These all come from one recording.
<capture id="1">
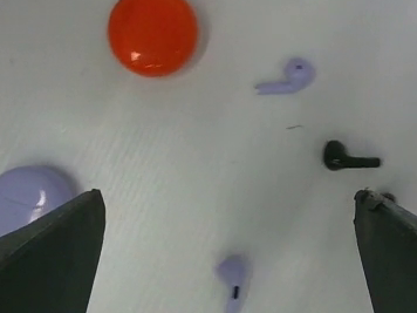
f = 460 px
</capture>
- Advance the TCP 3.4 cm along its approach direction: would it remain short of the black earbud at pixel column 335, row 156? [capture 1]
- yes
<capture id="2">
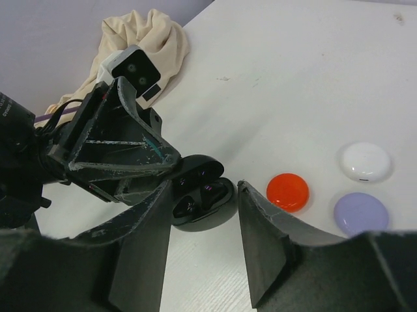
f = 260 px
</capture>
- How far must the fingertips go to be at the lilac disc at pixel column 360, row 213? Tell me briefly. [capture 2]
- That's about 19.1 cm.
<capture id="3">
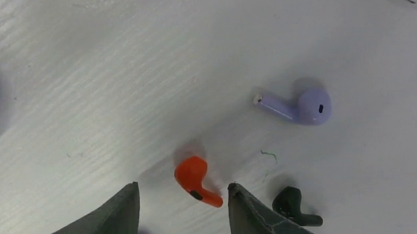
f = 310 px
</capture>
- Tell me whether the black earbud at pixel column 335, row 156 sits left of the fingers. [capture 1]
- no
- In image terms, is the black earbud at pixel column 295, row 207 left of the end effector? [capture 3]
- no
